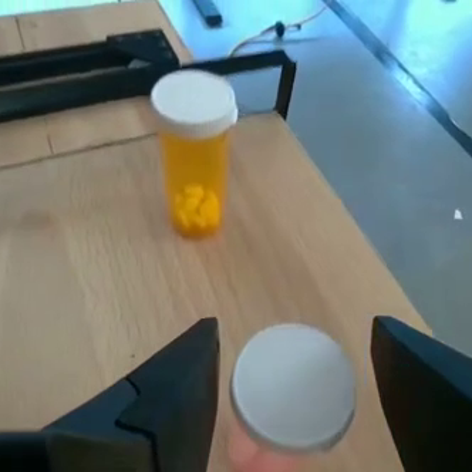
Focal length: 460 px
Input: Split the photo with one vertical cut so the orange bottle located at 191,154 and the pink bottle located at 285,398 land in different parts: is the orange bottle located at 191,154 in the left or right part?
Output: Left.
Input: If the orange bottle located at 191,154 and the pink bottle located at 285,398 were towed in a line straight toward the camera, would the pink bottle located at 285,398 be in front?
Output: Yes.
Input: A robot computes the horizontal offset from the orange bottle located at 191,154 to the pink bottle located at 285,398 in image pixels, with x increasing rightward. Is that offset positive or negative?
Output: Positive.
